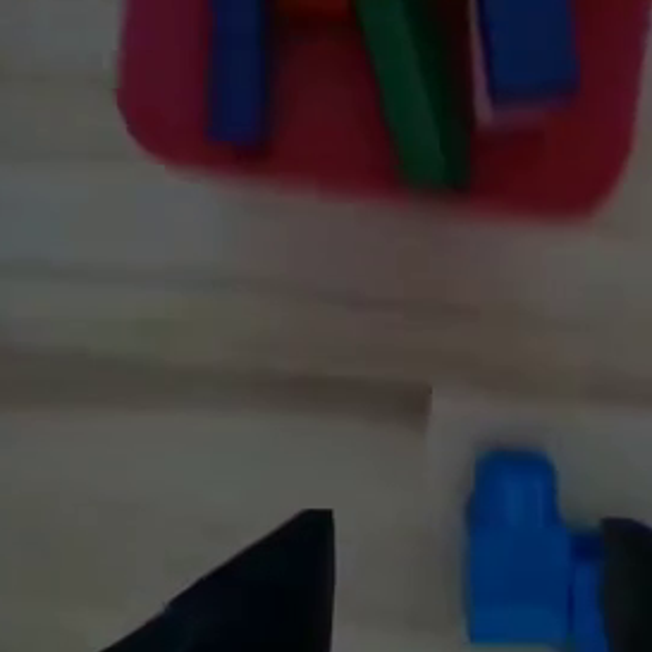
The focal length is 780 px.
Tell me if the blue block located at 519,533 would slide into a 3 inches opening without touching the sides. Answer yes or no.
Yes.
